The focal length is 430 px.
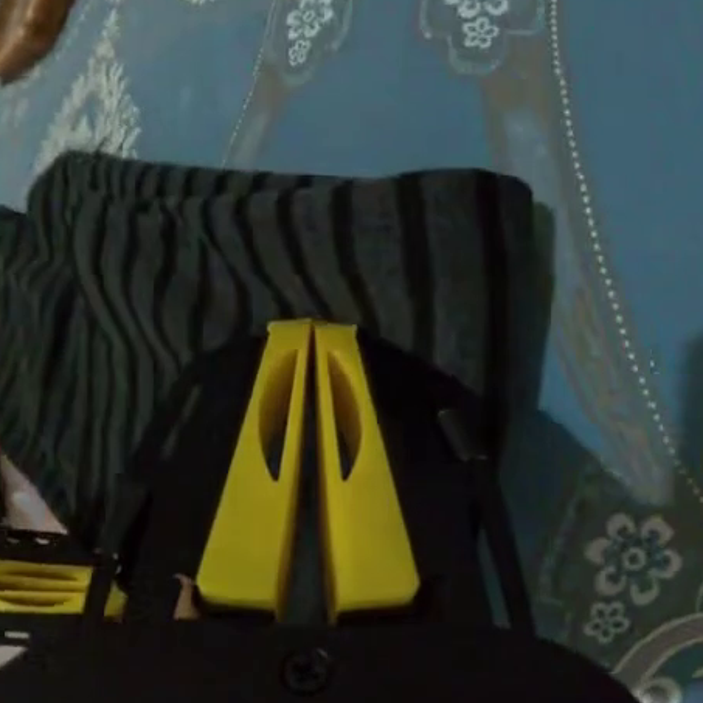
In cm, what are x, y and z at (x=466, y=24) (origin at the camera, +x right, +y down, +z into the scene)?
(6.4, -16.8, 18.5)

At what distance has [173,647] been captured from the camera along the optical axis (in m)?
0.046

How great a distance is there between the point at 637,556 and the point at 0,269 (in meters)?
0.617

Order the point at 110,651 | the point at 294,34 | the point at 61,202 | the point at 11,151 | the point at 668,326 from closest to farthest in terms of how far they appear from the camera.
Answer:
the point at 110,651 < the point at 668,326 < the point at 294,34 < the point at 61,202 < the point at 11,151

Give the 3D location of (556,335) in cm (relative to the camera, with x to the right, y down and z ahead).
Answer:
(8.6, -0.6, 17.3)

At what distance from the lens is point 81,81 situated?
1.417 feet

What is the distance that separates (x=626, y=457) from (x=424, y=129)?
17.6 centimetres

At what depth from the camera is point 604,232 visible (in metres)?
0.161

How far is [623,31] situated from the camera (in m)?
0.145

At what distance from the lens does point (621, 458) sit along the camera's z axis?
0.157 meters

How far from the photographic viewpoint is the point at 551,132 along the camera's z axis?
0.169 meters

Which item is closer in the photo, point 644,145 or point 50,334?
point 644,145

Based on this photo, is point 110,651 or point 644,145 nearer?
point 110,651

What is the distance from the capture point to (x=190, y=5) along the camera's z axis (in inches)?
12.28

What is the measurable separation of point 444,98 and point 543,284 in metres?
0.105

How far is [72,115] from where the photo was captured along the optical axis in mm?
441

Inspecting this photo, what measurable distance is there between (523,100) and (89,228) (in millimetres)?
266

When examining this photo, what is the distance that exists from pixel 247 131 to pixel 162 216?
9.1 cm

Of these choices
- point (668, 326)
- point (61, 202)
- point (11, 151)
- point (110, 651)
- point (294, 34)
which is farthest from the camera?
point (11, 151)

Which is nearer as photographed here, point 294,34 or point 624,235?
point 624,235

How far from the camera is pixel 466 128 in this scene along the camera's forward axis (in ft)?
0.624

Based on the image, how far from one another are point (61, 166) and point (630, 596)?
0.547m

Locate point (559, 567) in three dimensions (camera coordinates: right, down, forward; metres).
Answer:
(0.093, 0.094, 0.168)
